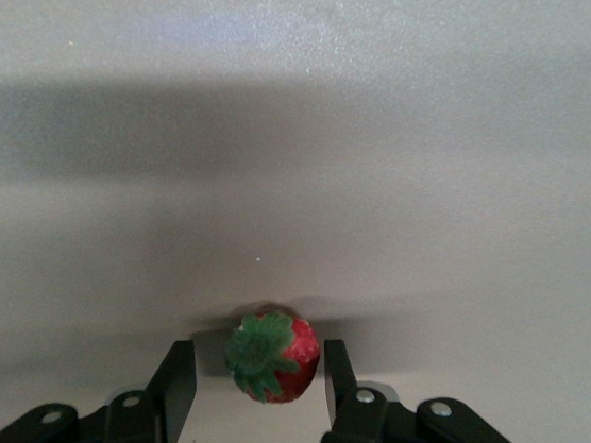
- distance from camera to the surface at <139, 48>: 11.9cm
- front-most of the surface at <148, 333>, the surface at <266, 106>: The surface at <266, 106>
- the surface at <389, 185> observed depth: 14.1cm
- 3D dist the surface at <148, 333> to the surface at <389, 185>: 10.4cm
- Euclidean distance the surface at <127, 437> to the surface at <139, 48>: 10.4cm
